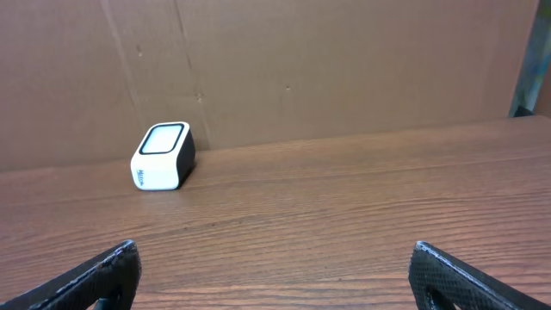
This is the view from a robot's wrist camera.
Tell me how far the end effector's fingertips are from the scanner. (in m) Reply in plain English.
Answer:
0.445 meters, roughly.
